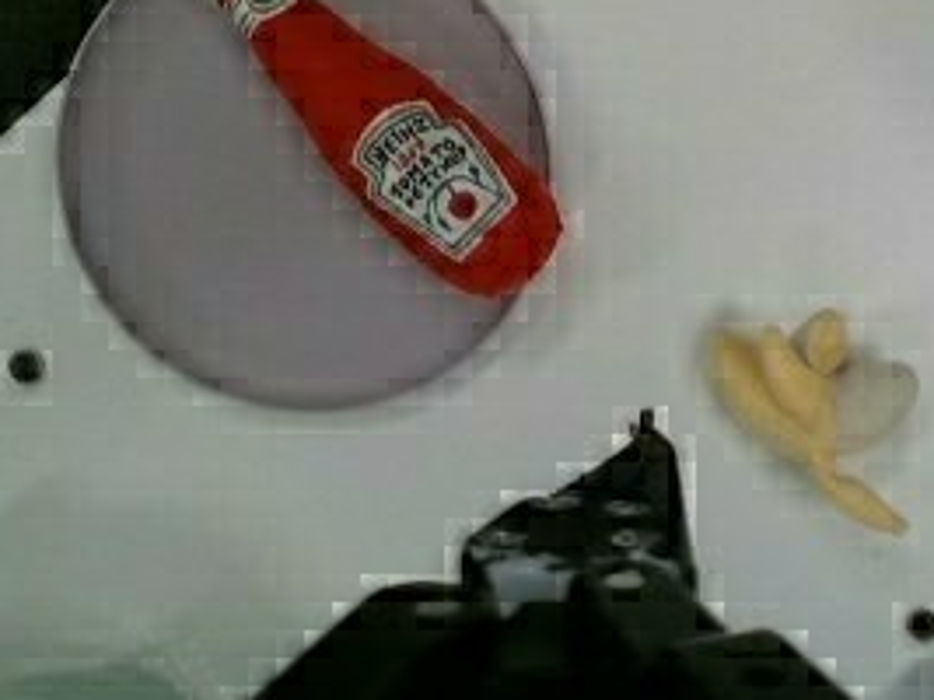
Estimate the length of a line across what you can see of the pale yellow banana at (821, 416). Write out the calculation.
Real size ≈ 6.9 cm
Endpoints: (787, 456), (872, 358)
Size in the image = √((872 - 787)² + (456 - 358)²) = 130 px
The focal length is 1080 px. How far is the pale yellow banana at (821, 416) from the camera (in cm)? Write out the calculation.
Depth = focal length × real size / size in the image = 1080 × 6.9 / 130 = 57.3 cm
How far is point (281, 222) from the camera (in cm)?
55.9
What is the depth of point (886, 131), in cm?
57.3
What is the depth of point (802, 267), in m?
0.570
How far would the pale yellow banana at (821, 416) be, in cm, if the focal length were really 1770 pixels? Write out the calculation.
Depth = focal length × real size / size in the image = 1770 × 6.9 / 130 = 93.9 cm
